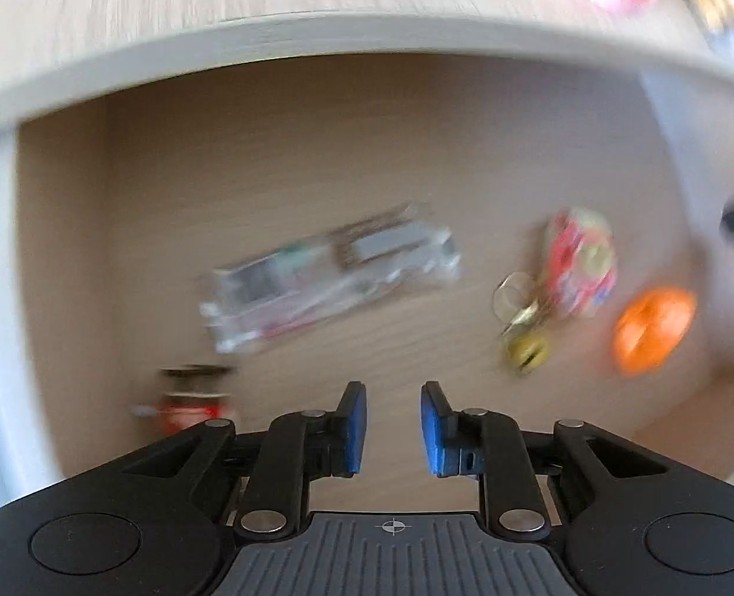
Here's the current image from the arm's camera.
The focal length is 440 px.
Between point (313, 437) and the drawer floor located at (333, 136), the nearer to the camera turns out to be point (313, 437).
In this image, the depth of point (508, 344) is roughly 240 millimetres.
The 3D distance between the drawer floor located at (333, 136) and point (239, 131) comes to 50 millimetres.
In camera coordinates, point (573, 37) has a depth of 145 millimetres.
